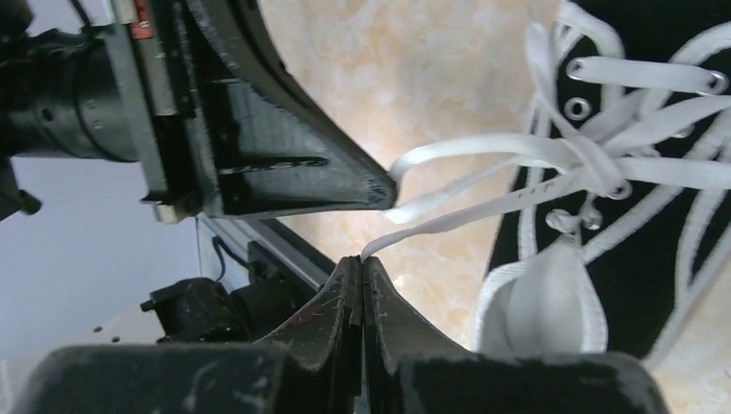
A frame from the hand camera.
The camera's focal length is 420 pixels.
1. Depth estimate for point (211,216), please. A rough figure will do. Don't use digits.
twenty centimetres
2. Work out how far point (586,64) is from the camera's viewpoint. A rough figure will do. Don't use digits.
sixteen centimetres
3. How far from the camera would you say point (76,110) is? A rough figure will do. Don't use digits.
eighteen centimetres
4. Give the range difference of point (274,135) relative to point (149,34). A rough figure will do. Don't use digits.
three centimetres
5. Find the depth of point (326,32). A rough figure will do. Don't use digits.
thirty-five centimetres
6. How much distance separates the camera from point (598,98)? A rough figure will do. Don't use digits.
sixteen centimetres
